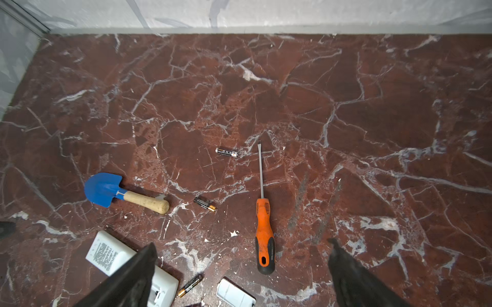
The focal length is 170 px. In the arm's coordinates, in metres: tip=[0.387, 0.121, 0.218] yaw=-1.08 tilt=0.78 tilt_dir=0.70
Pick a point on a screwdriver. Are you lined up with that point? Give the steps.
Screwdriver: at (264, 233)
Spot straight below the gripper: (262, 225)
Gap right in the image ≈ 0.002 m
Gap up in the image ≈ -0.010 m
Image right, in the arm's axes = (cos(yaw), sin(yaw)) = (cos(-1.08), sin(-1.08)) = (0.471, -0.882)
Image up, in the arm's axes = (-sin(yaw), cos(yaw)) = (0.882, 0.471)
Move = gap right × image right + gap up × image up = 0.002 × (0.471, -0.882) + (-0.010) × (0.882, 0.471) = (-0.008, -0.006) m
Target = tip + move = (0.387, 0.121) + (-0.008, -0.006) = (0.379, 0.115) m
Length of the move = √((-0.008)² + (-0.006)²) = 0.010 m
Lined up (within 0.02 m)? 0.010 < 0.02, so yes
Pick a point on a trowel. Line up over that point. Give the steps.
Trowel: at (126, 194)
Spot straight below the gripper: (262, 225)
Gap right in the image ≈ -0.255 m
Gap up in the image ≈ 0.053 m
Image right, in the arm's axes = (cos(yaw), sin(yaw)) = (cos(-1.08), sin(-1.08)) = (0.471, -0.882)
Image up, in the arm's axes = (-sin(yaw), cos(yaw)) = (0.882, 0.471)
Move = gap right × image right + gap up × image up = -0.255 × (0.471, -0.882) + 0.053 × (0.882, 0.471) = (-0.073, 0.250) m
Target = tip + move = (0.387, 0.121) + (-0.073, 0.250) = (0.314, 0.371) m
Length of the move = √((-0.073)² + 0.250²) = 0.260 m
Lined up before the move (within 0.02 m)? 0.260 ≥ 0.02, so no
